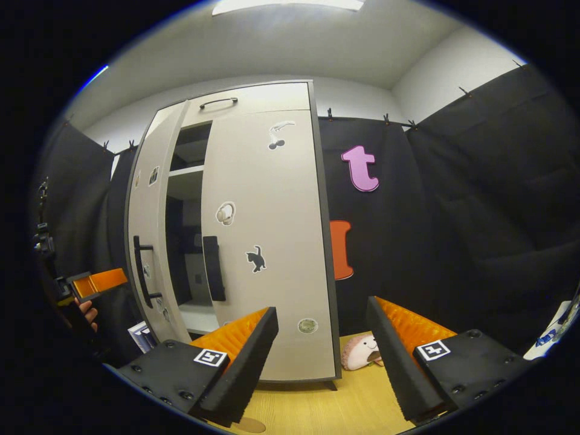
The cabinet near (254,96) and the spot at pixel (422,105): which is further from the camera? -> The spot at pixel (422,105).
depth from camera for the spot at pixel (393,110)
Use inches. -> Roughly 69.1 inches.
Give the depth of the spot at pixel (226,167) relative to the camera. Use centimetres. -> Roughly 42.2 centimetres.
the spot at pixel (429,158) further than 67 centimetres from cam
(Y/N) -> Y.
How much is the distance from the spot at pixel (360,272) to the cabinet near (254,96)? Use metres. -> Roughly 0.990 metres.
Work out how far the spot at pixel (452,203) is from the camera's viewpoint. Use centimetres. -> Roughly 76.6 centimetres.
